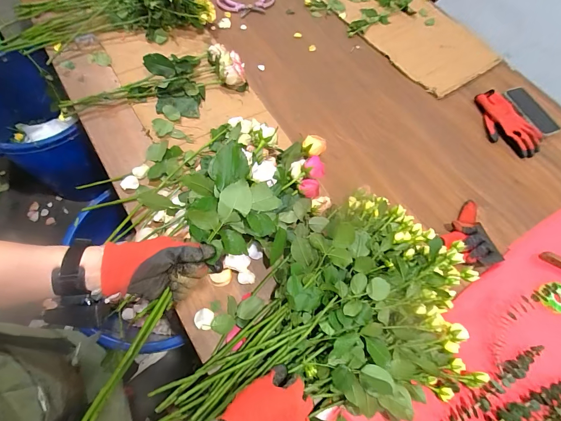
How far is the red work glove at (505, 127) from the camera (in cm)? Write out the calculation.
Opposite edges: (475, 96), (534, 155)
Real span: about 22.3 cm
Span in the image = sqrt((534 - 475)^2 + (155 - 96)^2) = 83 px
Focal length: about 300 px
Distance = focal length * real span / span in the image = 300 * 22.3 / 83 = 80.6 cm
